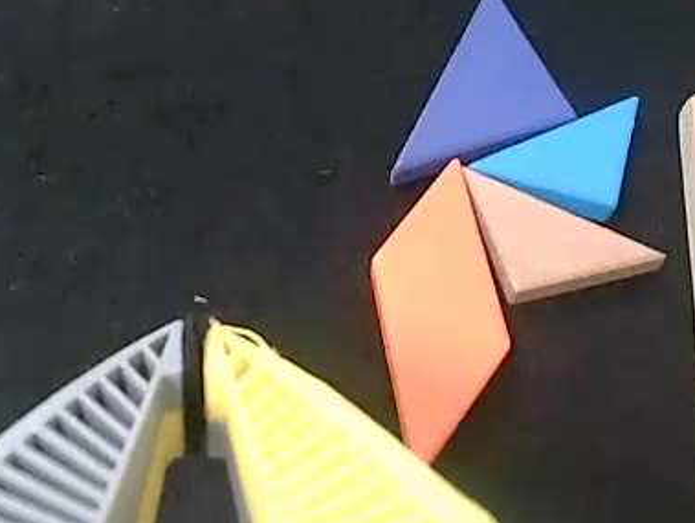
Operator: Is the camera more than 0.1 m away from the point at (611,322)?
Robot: Yep.
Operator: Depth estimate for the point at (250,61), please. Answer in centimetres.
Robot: Roughly 22 cm.
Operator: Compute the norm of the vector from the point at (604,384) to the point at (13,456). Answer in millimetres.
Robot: About 126 mm.
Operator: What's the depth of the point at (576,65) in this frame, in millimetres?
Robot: It's 220 mm away.
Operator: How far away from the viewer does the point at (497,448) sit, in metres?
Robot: The camera is 0.18 m from the point at (497,448).
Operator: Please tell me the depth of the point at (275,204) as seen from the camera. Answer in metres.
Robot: Around 0.20 m.
